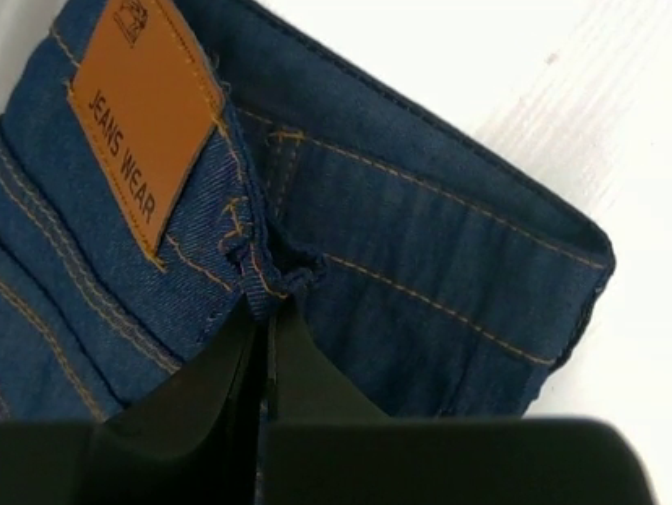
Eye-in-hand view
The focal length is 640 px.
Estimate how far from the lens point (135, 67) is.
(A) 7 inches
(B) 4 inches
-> (A) 7 inches
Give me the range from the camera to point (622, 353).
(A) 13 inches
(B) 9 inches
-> (B) 9 inches
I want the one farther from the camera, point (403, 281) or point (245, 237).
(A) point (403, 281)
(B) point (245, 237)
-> (A) point (403, 281)
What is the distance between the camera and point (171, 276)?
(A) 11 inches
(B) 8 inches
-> (B) 8 inches
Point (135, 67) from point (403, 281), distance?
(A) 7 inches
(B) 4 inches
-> (B) 4 inches
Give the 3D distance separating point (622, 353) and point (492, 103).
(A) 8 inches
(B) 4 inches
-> (B) 4 inches
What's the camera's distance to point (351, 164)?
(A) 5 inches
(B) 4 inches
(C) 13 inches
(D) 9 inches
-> (D) 9 inches
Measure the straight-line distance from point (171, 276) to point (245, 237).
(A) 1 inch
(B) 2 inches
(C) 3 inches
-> (B) 2 inches
